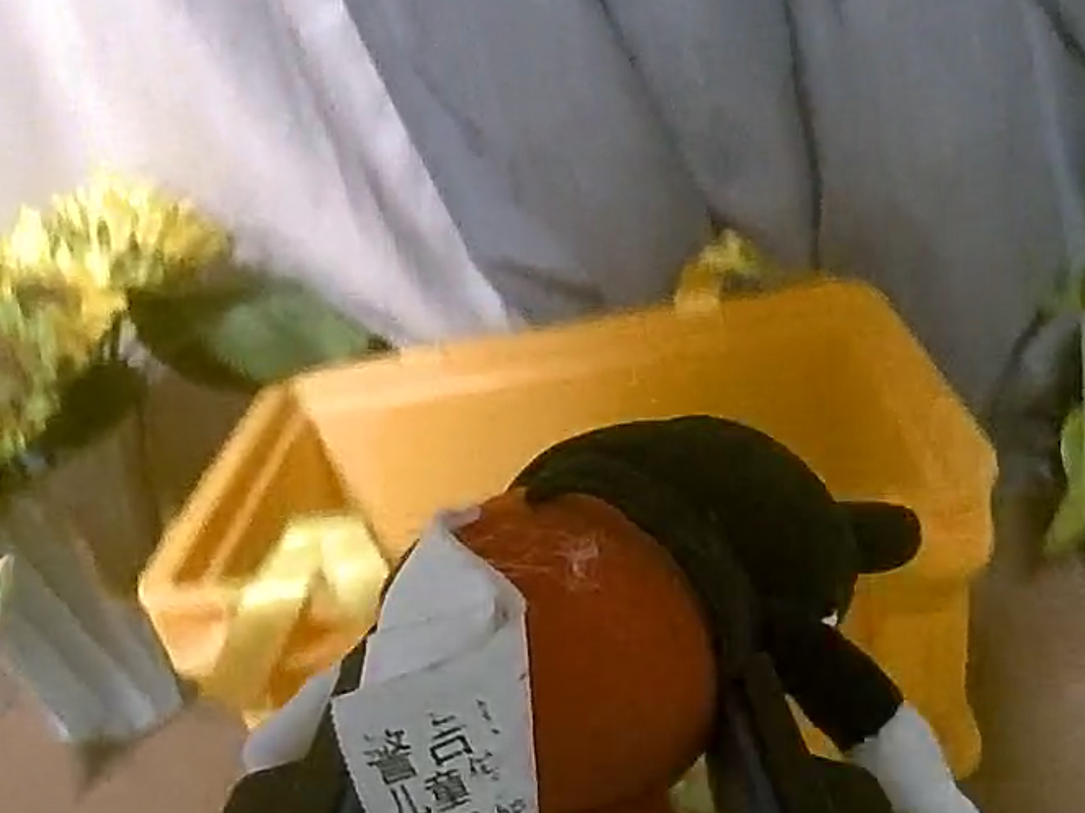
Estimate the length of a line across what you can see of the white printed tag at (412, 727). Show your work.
Physical size: about 1.8 cm
Edges: (333, 733), (534, 719)
Apparent size = sqrt((534 - 333)^2 + (733 - 719)^2) = 201 px
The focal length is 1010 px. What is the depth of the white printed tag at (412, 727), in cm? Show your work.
Distance = focal length * physical size / apparent size = 1010 * 1.8 / 201 = 9.0 cm
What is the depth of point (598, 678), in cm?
10.2
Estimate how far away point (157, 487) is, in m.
0.455
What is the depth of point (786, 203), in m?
0.480
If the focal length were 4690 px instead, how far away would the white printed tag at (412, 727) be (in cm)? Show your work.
Distance = focal length * physical size / apparent size = 4690 * 1.8 / 201 = 42.0 cm
